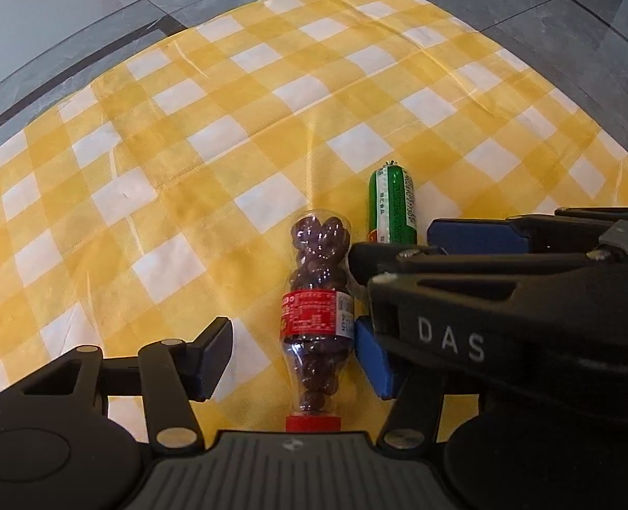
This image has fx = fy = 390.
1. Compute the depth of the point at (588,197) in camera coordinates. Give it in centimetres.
20.7 centimetres.
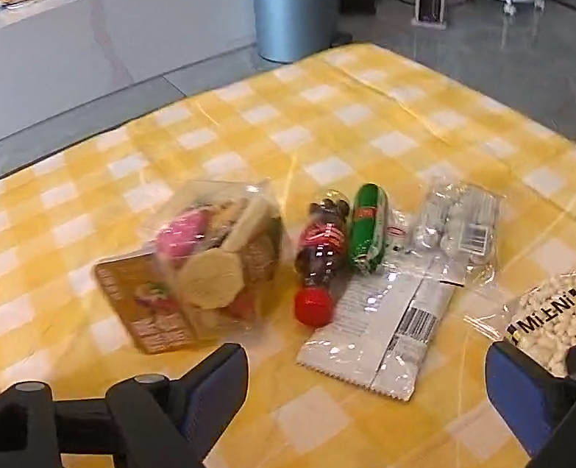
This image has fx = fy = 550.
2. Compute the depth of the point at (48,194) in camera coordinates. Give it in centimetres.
41.9 centimetres.
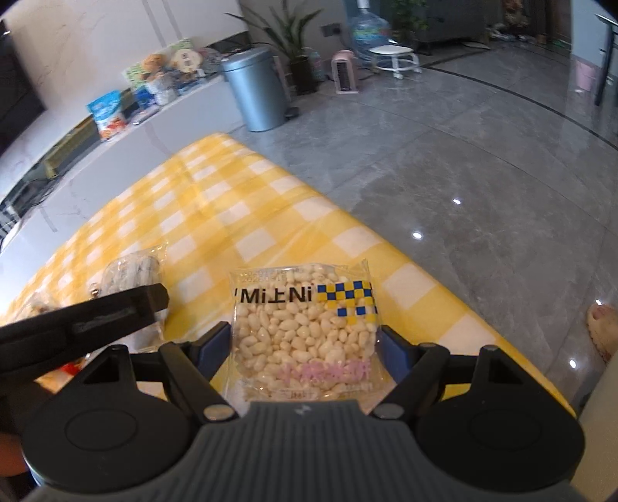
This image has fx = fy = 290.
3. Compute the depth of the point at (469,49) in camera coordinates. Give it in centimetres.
177.4 centimetres.
